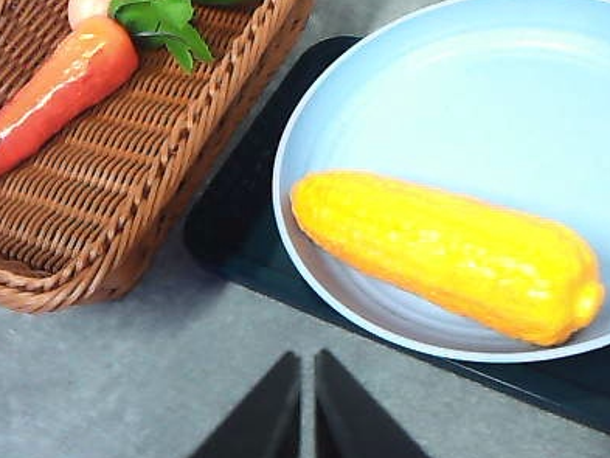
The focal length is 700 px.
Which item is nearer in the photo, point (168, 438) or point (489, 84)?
point (168, 438)

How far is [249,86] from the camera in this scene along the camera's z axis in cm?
36.1

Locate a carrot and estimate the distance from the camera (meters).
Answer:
[34,114], 0.383 meters

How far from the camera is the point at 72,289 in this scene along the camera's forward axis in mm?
275

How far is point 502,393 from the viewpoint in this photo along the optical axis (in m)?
0.272

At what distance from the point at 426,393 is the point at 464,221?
7.1 cm

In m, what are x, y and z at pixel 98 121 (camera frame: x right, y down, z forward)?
(-0.121, -0.063, 0.407)

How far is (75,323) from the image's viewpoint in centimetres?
34.4

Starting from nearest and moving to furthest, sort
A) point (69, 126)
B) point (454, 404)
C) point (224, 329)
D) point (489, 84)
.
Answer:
1. point (454, 404)
2. point (224, 329)
3. point (489, 84)
4. point (69, 126)

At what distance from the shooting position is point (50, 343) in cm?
34.1

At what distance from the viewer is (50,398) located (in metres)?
0.324

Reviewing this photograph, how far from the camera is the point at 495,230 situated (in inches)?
10.07

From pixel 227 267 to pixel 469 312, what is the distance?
0.120m

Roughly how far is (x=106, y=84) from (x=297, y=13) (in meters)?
0.117

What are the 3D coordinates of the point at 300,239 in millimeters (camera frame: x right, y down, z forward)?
(-2, 5, 303)

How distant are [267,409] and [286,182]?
0.225 metres

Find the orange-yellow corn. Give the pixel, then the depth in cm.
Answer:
[447, 252], 25.9 cm

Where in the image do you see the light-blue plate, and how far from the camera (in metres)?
(542,83), 0.337 metres

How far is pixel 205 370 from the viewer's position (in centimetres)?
31.0

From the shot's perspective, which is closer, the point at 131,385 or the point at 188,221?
the point at 131,385
